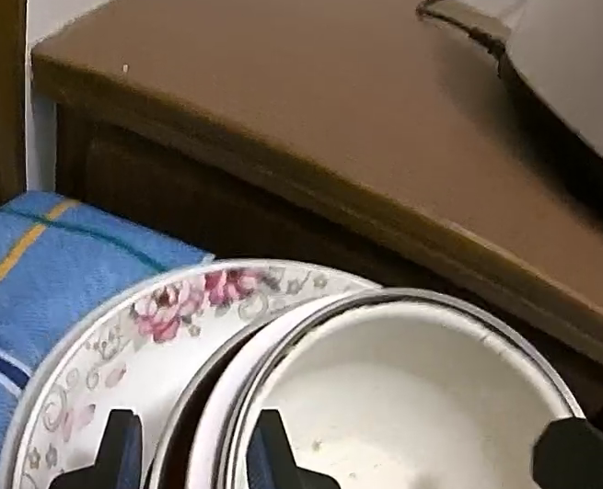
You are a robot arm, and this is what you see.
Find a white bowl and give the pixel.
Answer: (x=413, y=430)
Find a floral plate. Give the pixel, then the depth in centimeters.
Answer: (x=110, y=347), 16.4 centimeters
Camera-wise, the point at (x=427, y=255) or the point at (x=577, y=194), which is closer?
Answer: The point at (x=427, y=255), by the look of it.
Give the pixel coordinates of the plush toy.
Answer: The camera can't see the plush toy from here.
